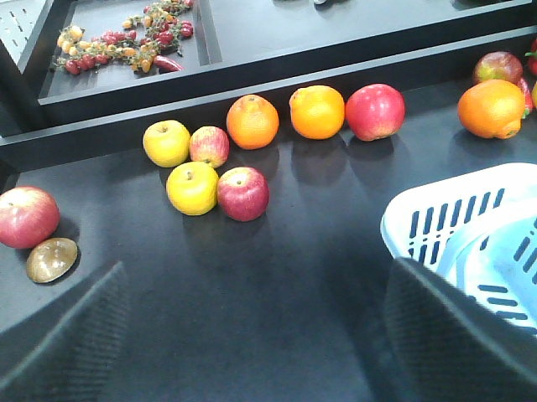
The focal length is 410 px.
(1) To swap the orange fruit at x=492, y=105 and the brighter red apple at x=28, y=209, which way should someone at the camera slide the orange fruit at x=492, y=105, left or right?
Options: right | left
Solution: left
(2) Approaching the orange fruit at x=492, y=105 to sweep it apart from the brighter red apple at x=28, y=209: come at it from the left or right, in camera terms?
Options: left | right
Solution: left
